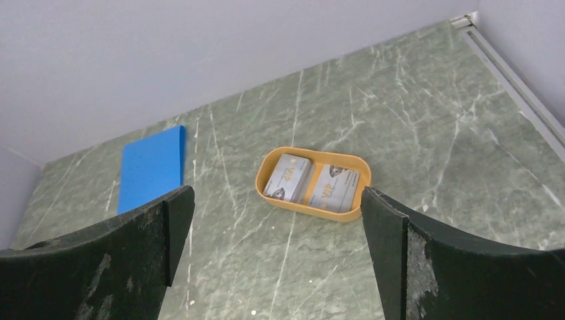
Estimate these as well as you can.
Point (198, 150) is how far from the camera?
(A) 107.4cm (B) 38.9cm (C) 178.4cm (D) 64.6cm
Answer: D
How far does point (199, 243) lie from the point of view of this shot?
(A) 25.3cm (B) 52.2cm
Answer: B
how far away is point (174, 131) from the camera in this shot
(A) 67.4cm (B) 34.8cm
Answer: A
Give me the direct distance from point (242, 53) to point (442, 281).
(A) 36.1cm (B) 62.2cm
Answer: B
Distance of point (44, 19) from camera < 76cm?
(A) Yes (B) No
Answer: A
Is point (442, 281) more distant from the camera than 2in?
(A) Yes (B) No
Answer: A
